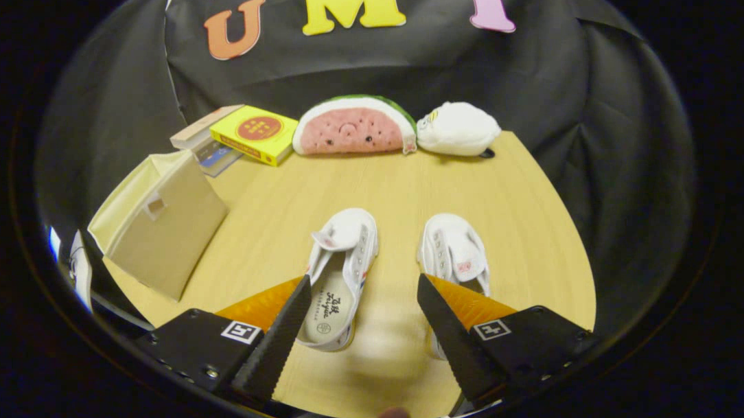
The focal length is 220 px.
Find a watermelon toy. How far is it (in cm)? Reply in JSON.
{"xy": [353, 127], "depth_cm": 48.6}
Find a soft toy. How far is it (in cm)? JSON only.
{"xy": [459, 129], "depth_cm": 44.4}
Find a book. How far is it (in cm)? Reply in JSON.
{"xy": [253, 133], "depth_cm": 53.9}
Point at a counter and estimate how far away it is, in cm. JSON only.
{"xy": [370, 190], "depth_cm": 43.3}
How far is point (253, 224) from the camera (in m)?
0.37
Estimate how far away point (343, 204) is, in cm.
40.4
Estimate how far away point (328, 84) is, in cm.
70.7
